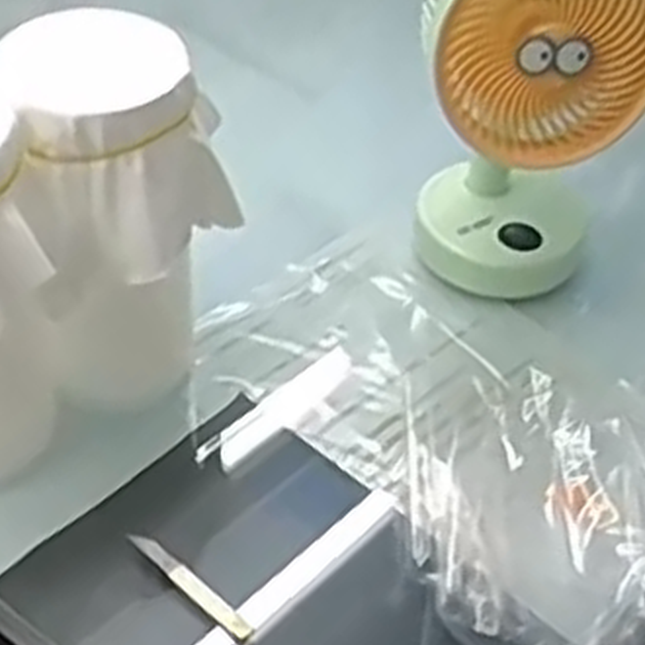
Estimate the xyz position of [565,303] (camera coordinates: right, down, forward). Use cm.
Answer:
(15.8, -1.2, 76.1)

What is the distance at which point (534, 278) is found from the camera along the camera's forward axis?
0.75 meters

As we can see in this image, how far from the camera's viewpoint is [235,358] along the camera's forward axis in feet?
2.35

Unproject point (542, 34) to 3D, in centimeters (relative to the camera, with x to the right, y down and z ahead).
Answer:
(11.6, -15.2, 62.8)

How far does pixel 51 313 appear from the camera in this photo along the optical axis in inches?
23.12

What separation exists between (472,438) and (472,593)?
100 millimetres

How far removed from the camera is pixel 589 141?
2.186 ft

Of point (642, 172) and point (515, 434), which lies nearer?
point (515, 434)

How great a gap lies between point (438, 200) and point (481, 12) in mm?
177

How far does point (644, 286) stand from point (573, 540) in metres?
0.83

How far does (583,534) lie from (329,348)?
0.20 metres

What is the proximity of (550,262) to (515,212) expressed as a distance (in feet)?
0.14

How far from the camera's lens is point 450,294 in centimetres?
76.4

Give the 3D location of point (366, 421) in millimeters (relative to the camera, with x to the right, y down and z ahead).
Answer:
(26, 58, 685)

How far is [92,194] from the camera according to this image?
0.56m

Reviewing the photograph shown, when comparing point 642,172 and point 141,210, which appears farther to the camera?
point 642,172

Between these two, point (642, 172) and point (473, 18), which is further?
point (642, 172)

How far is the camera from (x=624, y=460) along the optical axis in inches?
25.18

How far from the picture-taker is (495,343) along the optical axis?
732mm

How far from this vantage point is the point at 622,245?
1.36 m

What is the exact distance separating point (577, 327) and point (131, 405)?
0.93 m

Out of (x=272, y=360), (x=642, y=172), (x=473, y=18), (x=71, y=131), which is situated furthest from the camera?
(x=642, y=172)

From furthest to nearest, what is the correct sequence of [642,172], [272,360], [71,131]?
[642,172] → [272,360] → [71,131]
